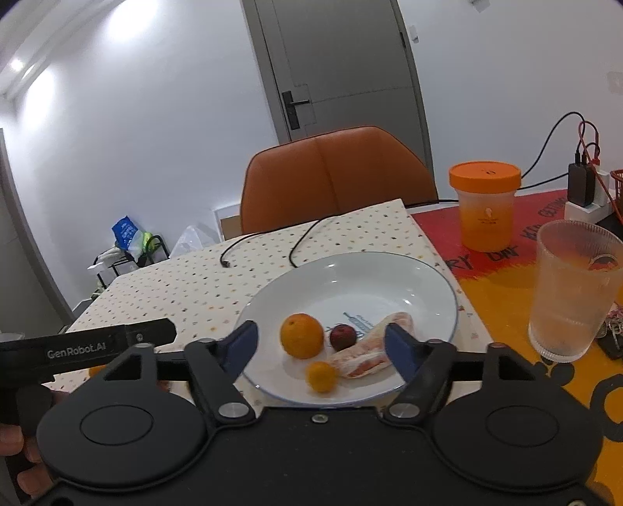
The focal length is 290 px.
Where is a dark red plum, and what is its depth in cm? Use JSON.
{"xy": [342, 337], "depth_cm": 24.2}
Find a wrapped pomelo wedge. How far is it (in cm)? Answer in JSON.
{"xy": [370, 352], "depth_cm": 21.7}
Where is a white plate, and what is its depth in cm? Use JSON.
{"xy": [351, 280], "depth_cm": 32.3}
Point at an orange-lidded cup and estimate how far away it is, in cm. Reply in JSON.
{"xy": [485, 205], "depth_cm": 30.7}
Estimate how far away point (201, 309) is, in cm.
37.2
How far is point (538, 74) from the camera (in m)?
0.498
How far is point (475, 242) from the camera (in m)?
0.344
